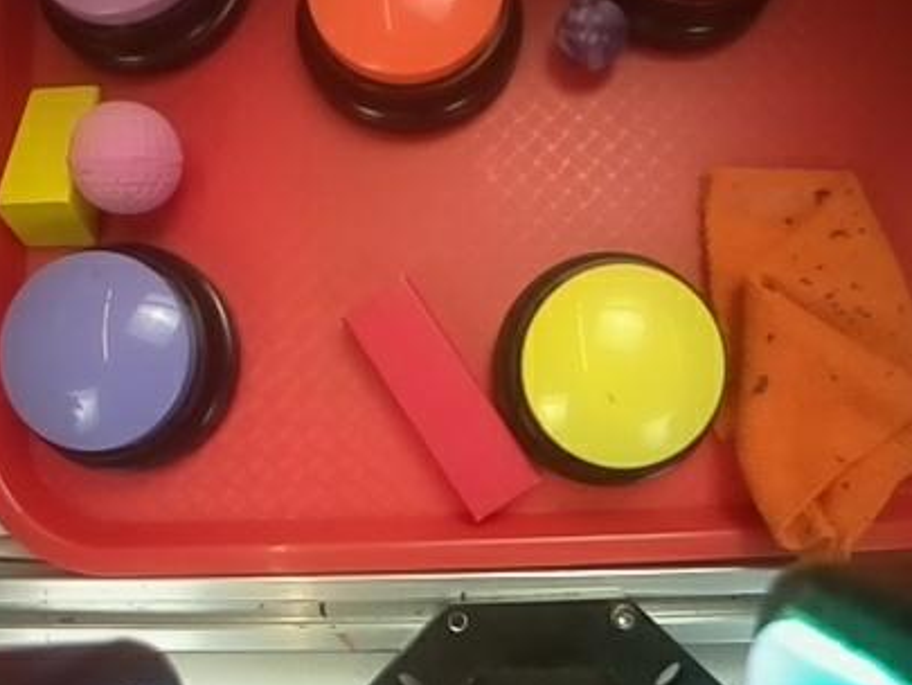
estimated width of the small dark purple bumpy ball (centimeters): 2.6
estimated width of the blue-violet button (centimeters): 7.1
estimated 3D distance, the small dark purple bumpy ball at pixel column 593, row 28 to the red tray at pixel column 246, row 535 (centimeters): 23.2
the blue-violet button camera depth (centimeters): 25.4
